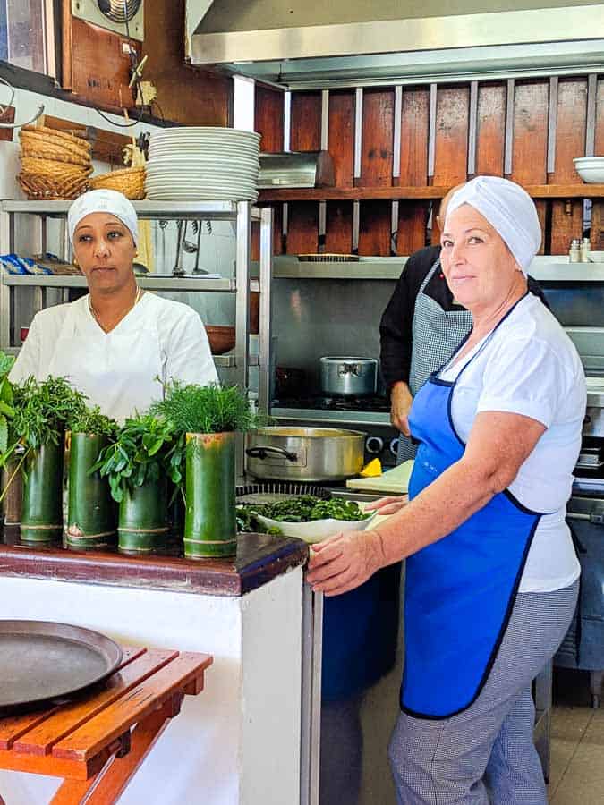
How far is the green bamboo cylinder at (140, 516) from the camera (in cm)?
174.1
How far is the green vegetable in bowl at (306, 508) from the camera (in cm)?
227.1
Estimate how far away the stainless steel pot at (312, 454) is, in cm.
299.0
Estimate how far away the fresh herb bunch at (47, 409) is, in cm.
182.3
